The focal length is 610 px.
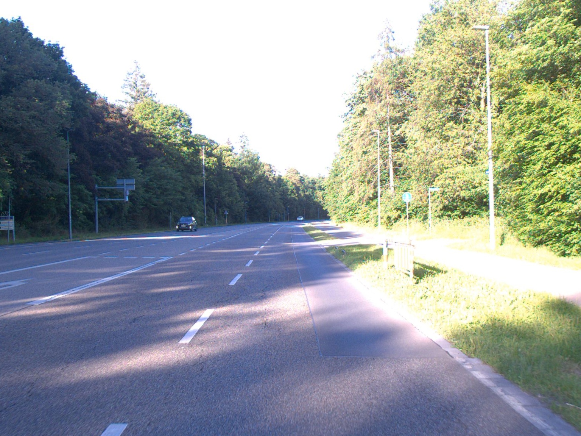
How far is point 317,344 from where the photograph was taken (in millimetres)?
7714

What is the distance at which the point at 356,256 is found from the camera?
2447 centimetres

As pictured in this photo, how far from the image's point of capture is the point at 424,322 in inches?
372

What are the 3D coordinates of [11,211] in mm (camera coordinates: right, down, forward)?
(-18808, -399, 41265)

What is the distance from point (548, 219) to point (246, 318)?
40.2 ft

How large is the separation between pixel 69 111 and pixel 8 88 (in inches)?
242

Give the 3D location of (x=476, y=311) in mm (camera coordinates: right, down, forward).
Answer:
(3304, 1584, 10831)

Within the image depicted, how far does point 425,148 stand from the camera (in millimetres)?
43240

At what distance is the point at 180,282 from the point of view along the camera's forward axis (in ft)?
50.4

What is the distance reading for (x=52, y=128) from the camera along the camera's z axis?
40125mm

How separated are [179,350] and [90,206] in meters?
54.6

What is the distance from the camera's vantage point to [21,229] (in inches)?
1792

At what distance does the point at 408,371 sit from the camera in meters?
6.50

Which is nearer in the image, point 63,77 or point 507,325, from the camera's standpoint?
point 507,325

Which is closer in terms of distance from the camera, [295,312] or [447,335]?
[447,335]

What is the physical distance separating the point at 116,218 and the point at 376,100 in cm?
2992

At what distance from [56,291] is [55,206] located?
38.3 metres

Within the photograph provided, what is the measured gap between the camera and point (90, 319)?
947 centimetres

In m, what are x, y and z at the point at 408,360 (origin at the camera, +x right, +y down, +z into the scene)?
(1.35, 1.55, 6.99)

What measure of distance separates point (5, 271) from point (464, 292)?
44.0ft

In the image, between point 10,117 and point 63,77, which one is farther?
point 63,77

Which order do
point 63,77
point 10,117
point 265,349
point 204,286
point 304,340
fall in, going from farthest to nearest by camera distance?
1. point 63,77
2. point 10,117
3. point 204,286
4. point 304,340
5. point 265,349

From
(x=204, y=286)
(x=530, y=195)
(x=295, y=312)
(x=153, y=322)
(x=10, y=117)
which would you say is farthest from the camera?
(x=10, y=117)
